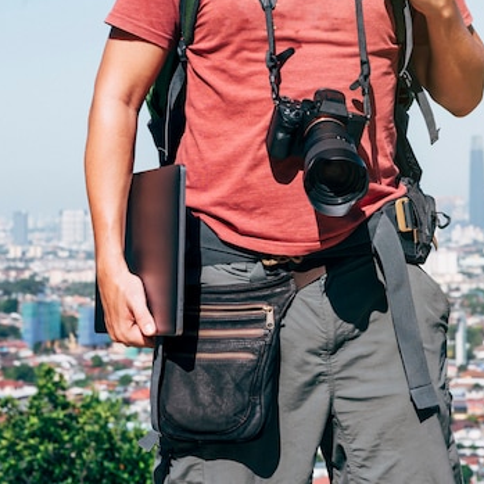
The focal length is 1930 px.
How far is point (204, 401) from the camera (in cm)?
266.7
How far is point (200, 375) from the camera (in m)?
2.686
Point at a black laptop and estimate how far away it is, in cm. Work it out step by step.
Position in the image: (157, 244)
Opposite edges: (157, 333), (158, 168)
Apparent size = √((158 − 157)² + (333 − 168)²) = 165 px
Real size ≈ 22.9 cm
Depth = focal length × real size / apparent size = 1930 × 22.9 / 165 = 267.9 cm
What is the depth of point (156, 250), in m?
2.680
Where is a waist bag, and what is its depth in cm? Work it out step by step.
Position in the image: (221, 362)
Opposite edges: (182, 440), (271, 272)
Apparent size = √((271 − 182)² + (440 − 272)²) = 190 px
Real size ≈ 26.4 cm
Depth = focal length × real size / apparent size = 1930 × 26.4 / 190 = 268.2 cm
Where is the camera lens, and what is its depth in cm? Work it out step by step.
Position in the image: (333, 168)
Opposite edges: (323, 118), (341, 215)
Apparent size = √((341 − 323)² + (215 − 118)²) = 99 px
Real size ≈ 13.1 cm
Depth = focal length × real size / apparent size = 1930 × 13.1 / 99 = 255.4 cm
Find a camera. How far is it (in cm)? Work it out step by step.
Position in the image: (322, 149)
Opposite edges: (298, 100), (350, 208)
Apparent size = √((350 − 298)² + (208 − 100)²) = 120 px
Real size ≈ 16.0 cm
Depth = focal length × real size / apparent size = 1930 × 16.0 / 120 = 257.3 cm
